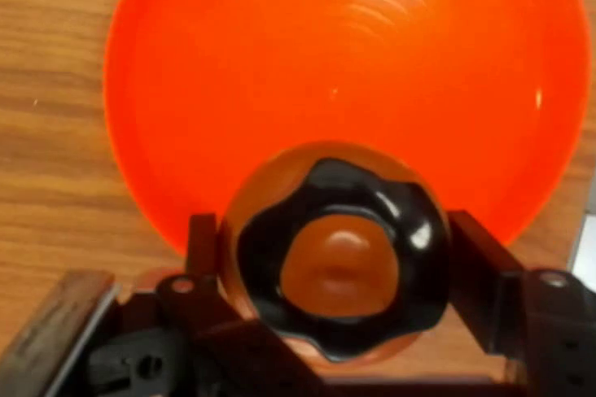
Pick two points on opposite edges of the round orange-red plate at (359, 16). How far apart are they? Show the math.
True size: about 18.4 cm
Opposite edges: (105, 69), (588, 69)
Size in the image = 588 - 105 = 483 px
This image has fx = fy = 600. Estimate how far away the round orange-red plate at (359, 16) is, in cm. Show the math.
Depth = focal length * true size / size in the image = 600 * 18.4 / 483 = 22.9 cm
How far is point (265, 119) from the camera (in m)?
0.249
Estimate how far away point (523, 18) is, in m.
0.230
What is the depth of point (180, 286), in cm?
12.2
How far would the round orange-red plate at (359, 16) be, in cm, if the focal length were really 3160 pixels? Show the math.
Depth = focal length * true size / size in the image = 3160 * 18.4 / 483 = 120.4 cm
